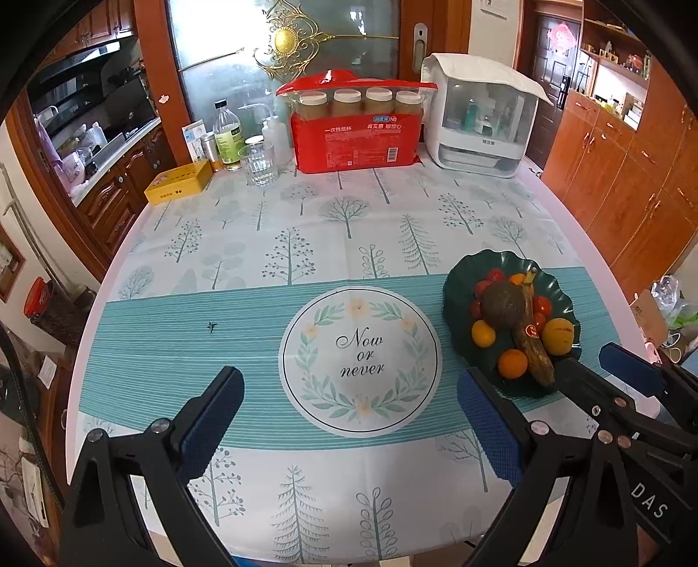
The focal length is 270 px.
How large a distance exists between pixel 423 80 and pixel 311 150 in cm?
34.6

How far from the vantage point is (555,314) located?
0.328 meters

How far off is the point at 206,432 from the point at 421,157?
0.721 m

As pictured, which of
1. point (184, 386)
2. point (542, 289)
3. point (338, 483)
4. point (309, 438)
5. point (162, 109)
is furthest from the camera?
point (162, 109)

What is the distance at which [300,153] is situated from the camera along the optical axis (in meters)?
0.526

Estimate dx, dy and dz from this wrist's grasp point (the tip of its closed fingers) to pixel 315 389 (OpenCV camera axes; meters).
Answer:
(-0.038, 0.075, 0.170)

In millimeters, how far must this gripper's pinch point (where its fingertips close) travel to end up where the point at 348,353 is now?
200

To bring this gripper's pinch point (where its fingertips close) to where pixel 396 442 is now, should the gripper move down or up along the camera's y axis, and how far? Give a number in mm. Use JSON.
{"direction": "down", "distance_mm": 128}

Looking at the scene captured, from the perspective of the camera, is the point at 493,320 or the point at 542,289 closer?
the point at 493,320

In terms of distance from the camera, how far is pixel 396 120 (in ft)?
1.544

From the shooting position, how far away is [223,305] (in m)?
0.370

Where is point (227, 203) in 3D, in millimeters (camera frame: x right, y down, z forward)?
(-264, -204, 524)

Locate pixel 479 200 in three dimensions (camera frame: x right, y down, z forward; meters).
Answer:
(0.286, -0.207, 0.507)

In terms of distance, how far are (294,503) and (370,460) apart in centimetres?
9.9

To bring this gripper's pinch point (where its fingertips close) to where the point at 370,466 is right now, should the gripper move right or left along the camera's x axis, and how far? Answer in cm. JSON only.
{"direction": "right", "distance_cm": 2.5}

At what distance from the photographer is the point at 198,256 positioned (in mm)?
431

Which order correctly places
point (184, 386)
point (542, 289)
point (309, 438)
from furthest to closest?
point (542, 289) → point (184, 386) → point (309, 438)

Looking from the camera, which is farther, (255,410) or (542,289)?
(542,289)

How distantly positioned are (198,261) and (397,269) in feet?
1.125

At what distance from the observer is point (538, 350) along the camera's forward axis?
27.0 centimetres

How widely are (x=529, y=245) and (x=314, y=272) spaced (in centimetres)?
41.2

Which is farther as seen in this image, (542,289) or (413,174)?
(413,174)

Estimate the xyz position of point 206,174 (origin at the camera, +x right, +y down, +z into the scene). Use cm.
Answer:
(-36.7, -31.7, 57.8)

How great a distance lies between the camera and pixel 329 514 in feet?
0.707

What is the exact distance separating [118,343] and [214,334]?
206mm

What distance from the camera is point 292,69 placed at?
50.0 cm

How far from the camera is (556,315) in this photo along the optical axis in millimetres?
326
